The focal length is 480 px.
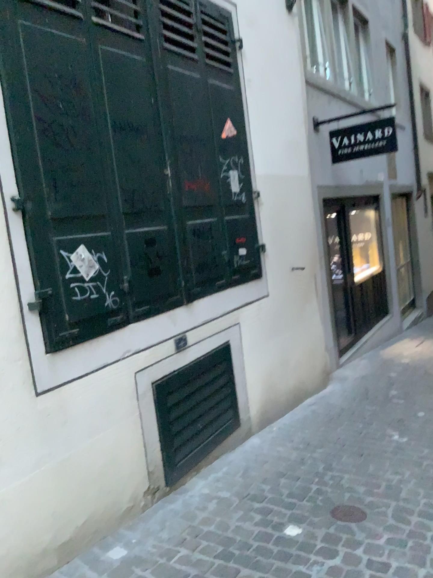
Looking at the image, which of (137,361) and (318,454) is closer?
(137,361)

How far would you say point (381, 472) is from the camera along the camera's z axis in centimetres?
301

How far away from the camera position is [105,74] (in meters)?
2.48

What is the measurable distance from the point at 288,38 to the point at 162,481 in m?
3.98

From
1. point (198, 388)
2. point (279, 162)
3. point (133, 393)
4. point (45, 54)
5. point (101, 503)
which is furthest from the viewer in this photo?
point (279, 162)

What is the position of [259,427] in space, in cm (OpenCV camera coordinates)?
(34, 113, 379)

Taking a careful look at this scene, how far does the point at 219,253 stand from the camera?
3406 mm

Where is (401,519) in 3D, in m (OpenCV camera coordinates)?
(0.95, 1.21, 2.47)

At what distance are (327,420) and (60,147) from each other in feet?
9.84

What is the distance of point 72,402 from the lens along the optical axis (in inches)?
88.6

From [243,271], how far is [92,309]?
1558mm

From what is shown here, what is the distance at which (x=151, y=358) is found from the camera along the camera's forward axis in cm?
275

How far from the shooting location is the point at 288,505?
104 inches

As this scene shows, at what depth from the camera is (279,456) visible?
3.29 m

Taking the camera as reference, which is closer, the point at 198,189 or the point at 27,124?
the point at 27,124

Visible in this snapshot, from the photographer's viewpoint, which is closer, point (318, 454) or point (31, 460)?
point (31, 460)

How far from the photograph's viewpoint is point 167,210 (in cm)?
290

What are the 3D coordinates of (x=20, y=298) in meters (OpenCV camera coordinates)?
(-0.83, 0.06, 2.04)

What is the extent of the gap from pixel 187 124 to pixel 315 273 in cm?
238

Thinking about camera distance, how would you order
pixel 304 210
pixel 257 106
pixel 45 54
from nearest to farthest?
pixel 45 54 → pixel 257 106 → pixel 304 210

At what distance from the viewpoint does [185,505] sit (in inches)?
105

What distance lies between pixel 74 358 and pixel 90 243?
56cm

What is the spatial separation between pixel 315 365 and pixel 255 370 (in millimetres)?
1292
